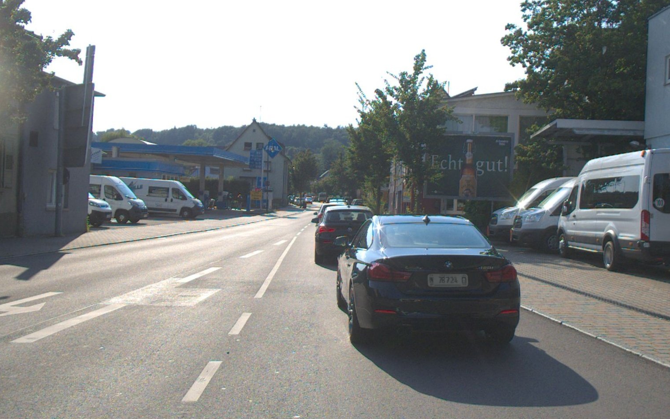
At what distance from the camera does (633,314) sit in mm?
9943

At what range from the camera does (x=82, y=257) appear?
63.5 feet

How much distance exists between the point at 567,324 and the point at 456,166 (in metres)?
22.3

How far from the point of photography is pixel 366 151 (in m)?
47.2

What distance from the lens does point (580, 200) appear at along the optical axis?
63.9 ft

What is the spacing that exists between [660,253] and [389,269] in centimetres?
1024

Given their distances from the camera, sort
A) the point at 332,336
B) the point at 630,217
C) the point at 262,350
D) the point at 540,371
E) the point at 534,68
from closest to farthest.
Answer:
the point at 540,371
the point at 262,350
the point at 332,336
the point at 630,217
the point at 534,68

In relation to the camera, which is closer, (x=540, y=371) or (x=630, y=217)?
(x=540, y=371)

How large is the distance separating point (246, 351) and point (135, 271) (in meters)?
9.39

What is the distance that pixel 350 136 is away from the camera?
47097 millimetres

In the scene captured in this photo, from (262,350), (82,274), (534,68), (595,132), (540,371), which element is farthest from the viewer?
(534,68)

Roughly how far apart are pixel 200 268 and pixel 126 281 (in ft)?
9.76

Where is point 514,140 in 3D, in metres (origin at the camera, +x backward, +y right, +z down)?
(-36.90, 9.31, -3.42)

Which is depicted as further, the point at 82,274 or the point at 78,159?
the point at 78,159

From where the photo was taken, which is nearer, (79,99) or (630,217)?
(630,217)

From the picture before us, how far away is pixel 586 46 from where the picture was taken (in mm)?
30158

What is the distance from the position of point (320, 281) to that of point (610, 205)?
7.80 m

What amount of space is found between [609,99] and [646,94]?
164 centimetres

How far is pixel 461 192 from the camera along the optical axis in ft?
102

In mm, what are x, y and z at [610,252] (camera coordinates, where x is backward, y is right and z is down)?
(-17285, 6690, 998)

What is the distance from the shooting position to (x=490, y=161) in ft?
102

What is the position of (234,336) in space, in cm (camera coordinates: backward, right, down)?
(-824, -115, 139)

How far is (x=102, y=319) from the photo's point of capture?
9.46 metres
